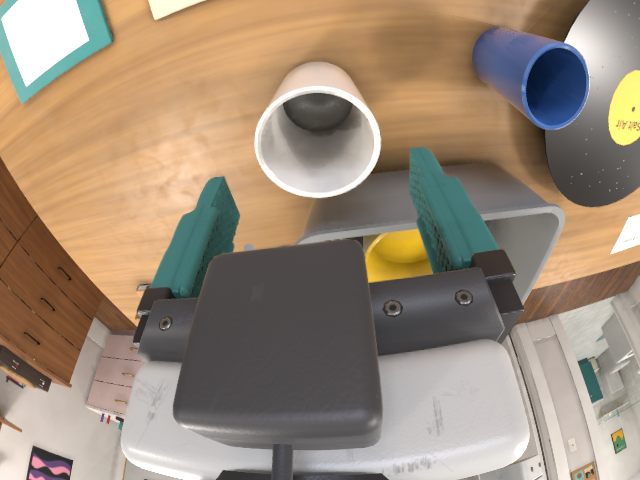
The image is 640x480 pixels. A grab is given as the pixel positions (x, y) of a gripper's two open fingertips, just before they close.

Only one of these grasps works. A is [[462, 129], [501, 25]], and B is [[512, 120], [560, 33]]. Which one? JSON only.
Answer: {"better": "B", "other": "slips"}

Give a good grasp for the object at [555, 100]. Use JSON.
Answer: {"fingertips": [[515, 122], [552, 27]]}

